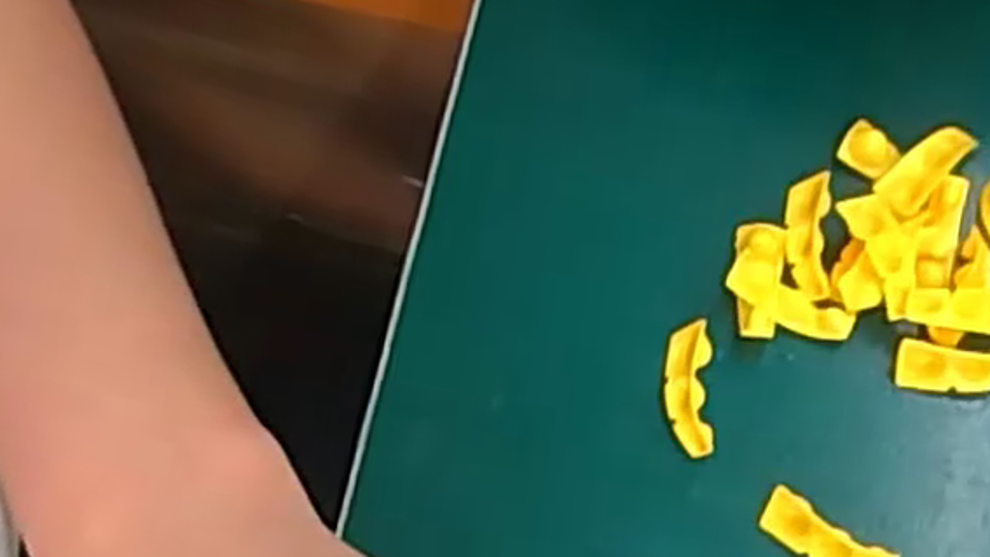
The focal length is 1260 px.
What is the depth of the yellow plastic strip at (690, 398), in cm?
27.8
